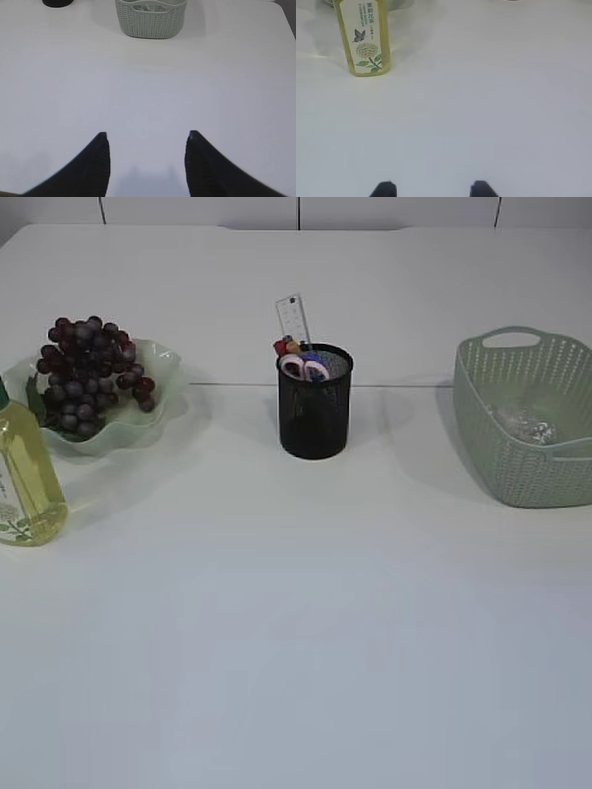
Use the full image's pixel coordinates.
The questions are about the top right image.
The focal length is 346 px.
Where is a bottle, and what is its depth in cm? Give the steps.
Position in the image: (363, 23)
Endpoints: (337, 18), (387, 12)
Size in the image = sqrt((387 - 337)^2 + (18 - 12)^2) = 50 px
True size ≈ 6.0 cm
Depth = focal length * true size / size in the image = 346 * 6.0 / 50 = 41.5 cm
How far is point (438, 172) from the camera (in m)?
0.397
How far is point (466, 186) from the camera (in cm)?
38.6
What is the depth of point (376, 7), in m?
0.410
